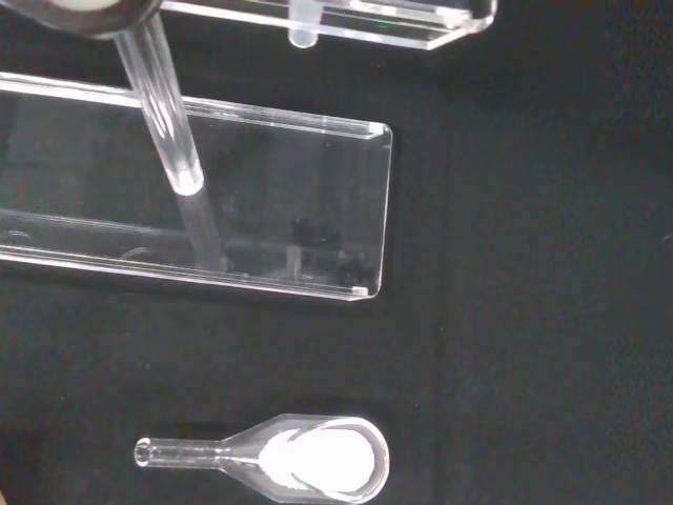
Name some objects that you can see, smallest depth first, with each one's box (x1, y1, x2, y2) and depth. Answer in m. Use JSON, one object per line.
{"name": "clear glass tube", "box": [116, 14, 204, 196], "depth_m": 0.214}
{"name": "clear acrylic rack", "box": [0, 73, 392, 301], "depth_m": 0.322}

